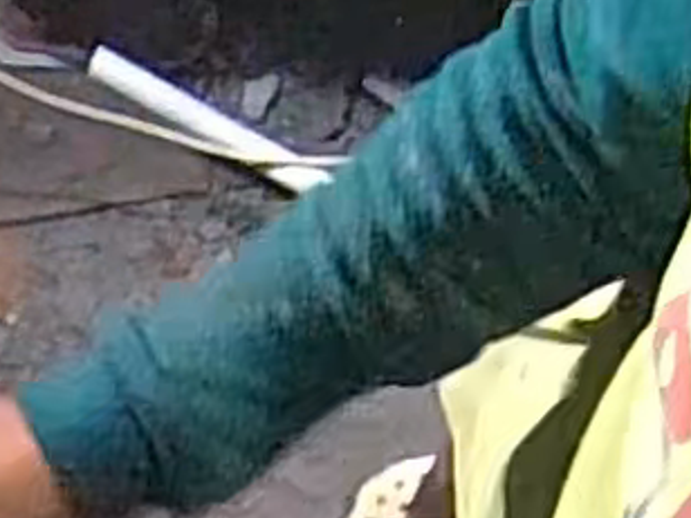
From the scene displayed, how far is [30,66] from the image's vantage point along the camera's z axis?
5.232 ft

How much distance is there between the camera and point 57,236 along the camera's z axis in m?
1.578

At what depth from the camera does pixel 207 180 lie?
1569 mm

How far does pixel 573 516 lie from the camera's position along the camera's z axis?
1.529 ft

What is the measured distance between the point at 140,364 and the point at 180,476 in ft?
0.141

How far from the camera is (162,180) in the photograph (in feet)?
5.165

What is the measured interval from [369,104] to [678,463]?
1.278 m

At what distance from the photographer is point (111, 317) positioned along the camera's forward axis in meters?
1.565

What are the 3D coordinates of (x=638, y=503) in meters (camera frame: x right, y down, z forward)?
(0.076, 0.063, 0.402)

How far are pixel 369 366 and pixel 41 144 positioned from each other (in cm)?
111.6

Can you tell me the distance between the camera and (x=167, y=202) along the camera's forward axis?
5.164 feet

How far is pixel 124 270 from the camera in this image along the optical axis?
5.158 ft

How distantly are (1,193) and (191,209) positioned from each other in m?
0.200

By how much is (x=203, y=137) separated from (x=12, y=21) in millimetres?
354

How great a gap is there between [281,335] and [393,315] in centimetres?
3.7

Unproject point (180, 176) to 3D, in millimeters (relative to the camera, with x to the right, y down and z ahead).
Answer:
(-172, -86, 1570)

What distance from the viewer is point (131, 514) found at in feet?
1.664

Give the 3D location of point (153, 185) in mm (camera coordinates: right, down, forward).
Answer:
(-200, -77, 1575)
